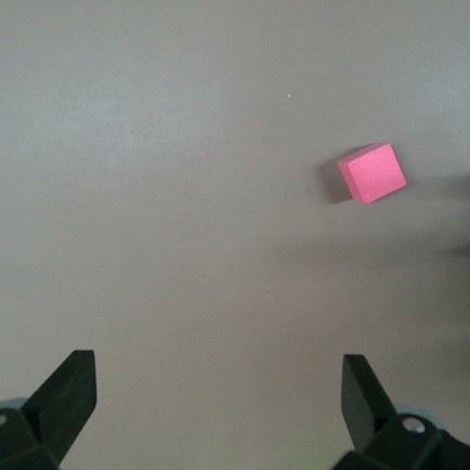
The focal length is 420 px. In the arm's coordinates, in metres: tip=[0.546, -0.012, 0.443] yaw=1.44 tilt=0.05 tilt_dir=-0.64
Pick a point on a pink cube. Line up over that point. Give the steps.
Pink cube: at (370, 171)
Where the gripper would land: (246, 221)
Gap right in the picture: about 0.161 m
Gap up in the picture: about 0.070 m
Picture right, in the arm's axes = (cos(yaw), sin(yaw)) = (cos(1.44), sin(1.44)) = (0.130, 0.991)
Picture up, in the arm's axes = (-sin(yaw), cos(yaw)) = (-0.991, 0.130)
Move = gap right * picture right + gap up * picture up = 0.161 * (0.130, 0.991) + 0.070 * (-0.991, 0.130) = (-0.048, 0.169) m
New position = tip + move = (0.546, -0.012) + (-0.048, 0.169) = (0.498, 0.157) m
Distance to move = sqrt((-0.048)^2 + 0.169^2) = 0.176 m
Lined up to begin with (within 0.02 m)? 0.176 >= 0.02, so no
